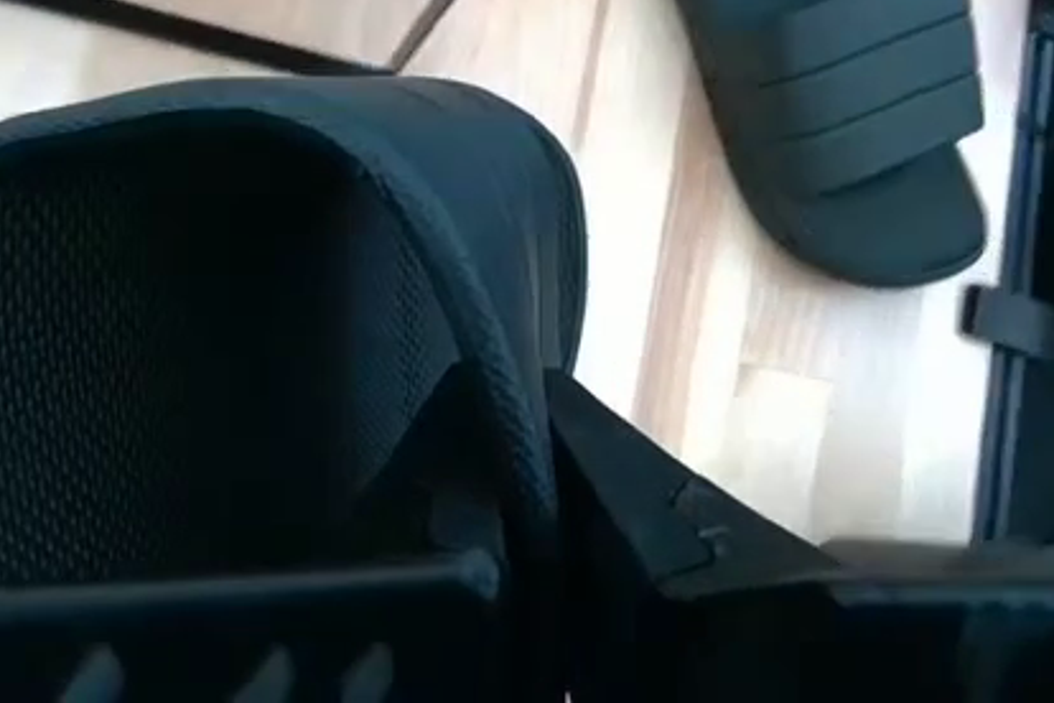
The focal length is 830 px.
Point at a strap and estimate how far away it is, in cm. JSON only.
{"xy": [821, 164], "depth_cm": 33.2}
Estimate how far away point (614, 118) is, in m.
0.350
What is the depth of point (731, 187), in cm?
36.2
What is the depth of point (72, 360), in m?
0.117
